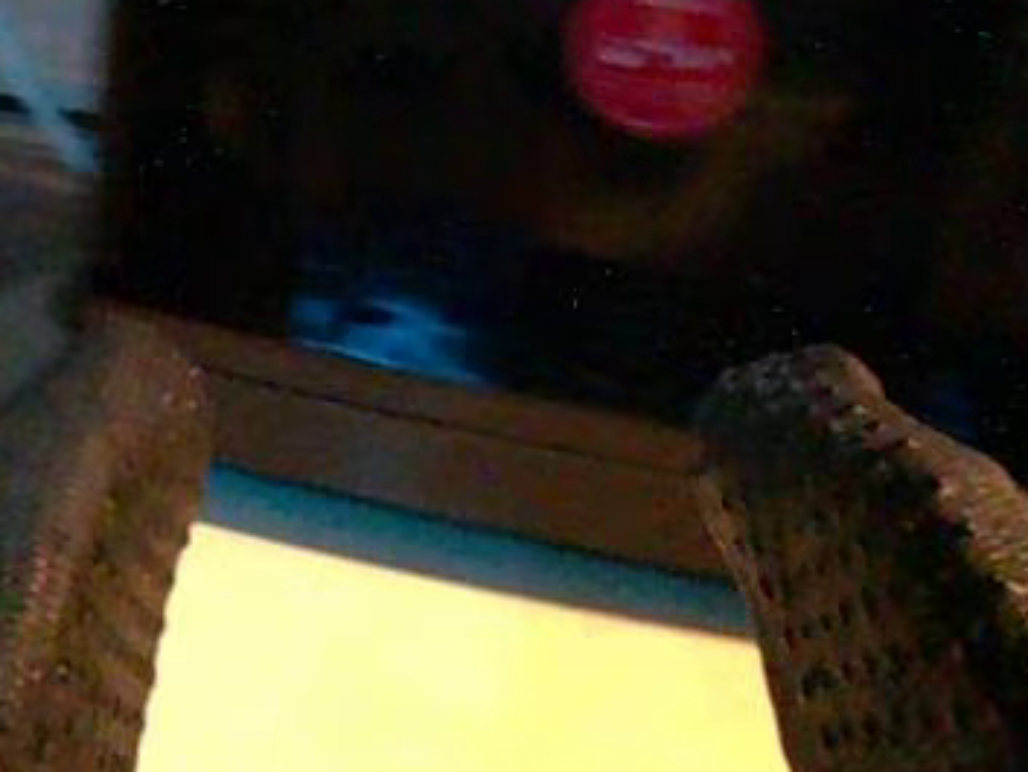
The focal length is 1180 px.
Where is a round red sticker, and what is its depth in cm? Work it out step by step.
Location: (665, 45)
Edge pixels: (560, 49), (764, 49)
Size in the image = 764 − 560 = 204 px
Actual size ≈ 5.2 cm
Distance from the camera = focal length × actual size / size in the image = 1180 × 5.2 / 204 = 30.1 cm
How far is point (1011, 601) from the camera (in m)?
0.064
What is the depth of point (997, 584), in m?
0.065
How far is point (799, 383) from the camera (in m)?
0.092
